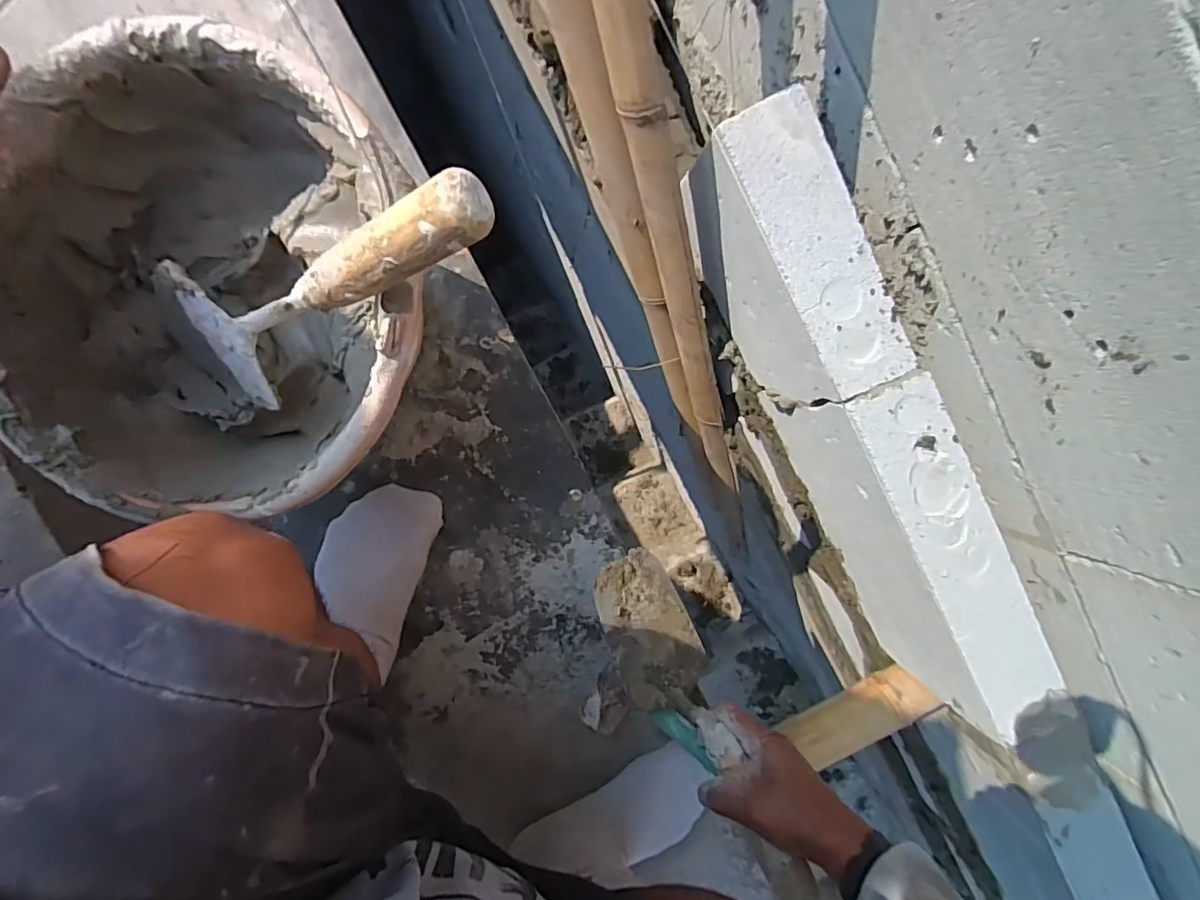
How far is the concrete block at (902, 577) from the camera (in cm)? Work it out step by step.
Opposite edges: (852, 402), (1011, 743)
Physical size ≈ 38.0 cm
Size in pixels = √((1011 - 852)² + (743 - 402)²) = 376 px
Focal length ≈ 550 px
Depth = focal length · physical size / size in pixels = 550 · 38.0 / 376 = 55.6 cm
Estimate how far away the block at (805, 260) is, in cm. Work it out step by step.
Opposite edges: (731, 116), (845, 398)
Physical size ≈ 29.0 cm
Size in pixels = √((845 - 731)² + (398 - 116)²) = 304 px
Depth = focal length · physical size / size in pixels = 550 · 29.0 / 304 = 52.5 cm
